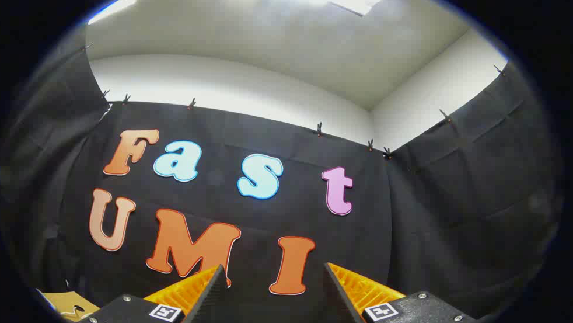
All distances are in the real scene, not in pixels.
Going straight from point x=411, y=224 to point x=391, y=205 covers 18.6 centimetres.
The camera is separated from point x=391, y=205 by 91.4 centimetres.
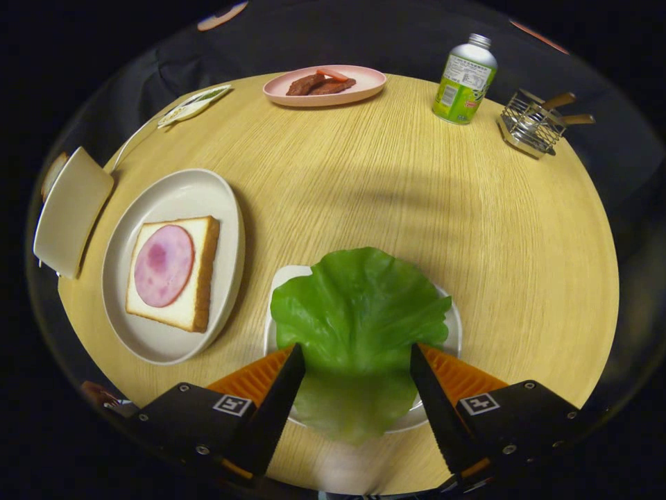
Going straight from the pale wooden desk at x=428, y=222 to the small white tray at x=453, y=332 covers 10.4 centimetres.
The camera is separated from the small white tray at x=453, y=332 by 13.3 centimetres.
